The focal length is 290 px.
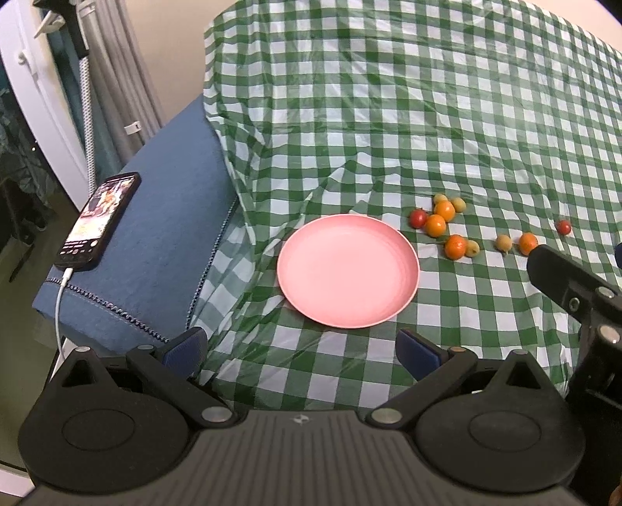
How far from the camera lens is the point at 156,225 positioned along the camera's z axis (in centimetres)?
31.8

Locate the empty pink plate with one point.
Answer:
(348, 270)

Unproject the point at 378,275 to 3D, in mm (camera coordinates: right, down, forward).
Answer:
(108, 23, 402)

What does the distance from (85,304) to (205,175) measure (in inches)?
9.97

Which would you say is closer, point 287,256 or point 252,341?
point 252,341

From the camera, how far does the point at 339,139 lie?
585mm

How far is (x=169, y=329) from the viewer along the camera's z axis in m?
0.297

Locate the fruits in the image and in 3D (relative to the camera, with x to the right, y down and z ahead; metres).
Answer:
[441,222], at (0.225, -0.061, 0.432)

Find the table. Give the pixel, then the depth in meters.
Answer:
(427, 116), 0.537 meters

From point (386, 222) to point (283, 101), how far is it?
0.348 meters

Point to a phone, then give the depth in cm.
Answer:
(99, 222), 28.2 cm

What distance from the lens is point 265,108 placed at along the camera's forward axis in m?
0.553

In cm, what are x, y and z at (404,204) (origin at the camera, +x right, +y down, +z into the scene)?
(18.4, -10.2, 49.9)

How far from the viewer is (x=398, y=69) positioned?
0.519 m

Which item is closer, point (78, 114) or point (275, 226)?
point (275, 226)

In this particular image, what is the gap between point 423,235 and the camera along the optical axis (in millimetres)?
453

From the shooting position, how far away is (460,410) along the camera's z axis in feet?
0.183

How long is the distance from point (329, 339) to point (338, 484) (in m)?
0.320

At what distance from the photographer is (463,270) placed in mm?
394

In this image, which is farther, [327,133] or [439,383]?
[327,133]

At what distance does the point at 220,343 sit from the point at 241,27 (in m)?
0.658
